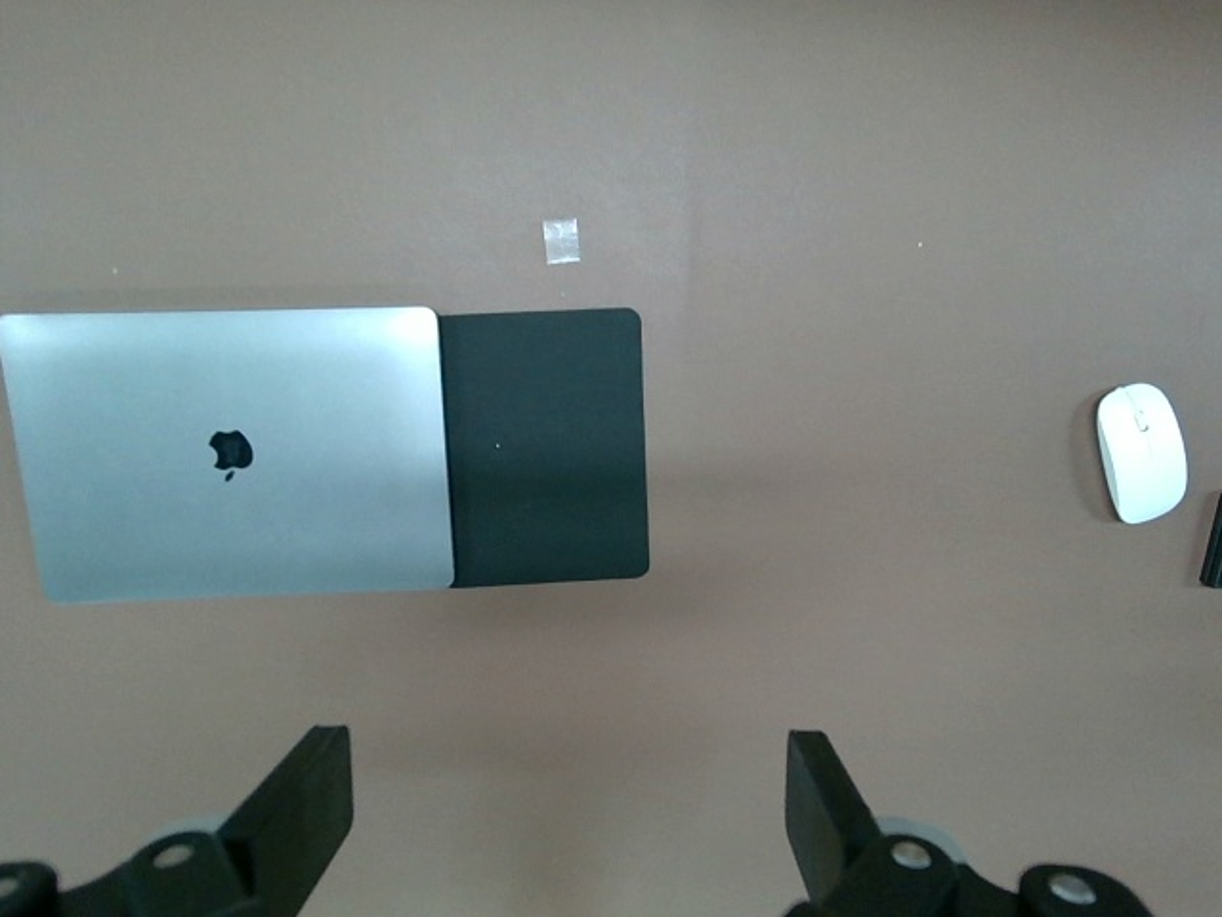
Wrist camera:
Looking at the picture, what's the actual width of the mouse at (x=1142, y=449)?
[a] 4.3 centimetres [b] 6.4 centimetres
[b]
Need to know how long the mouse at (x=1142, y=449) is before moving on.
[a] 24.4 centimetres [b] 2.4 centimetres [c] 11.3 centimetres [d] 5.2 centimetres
[c]
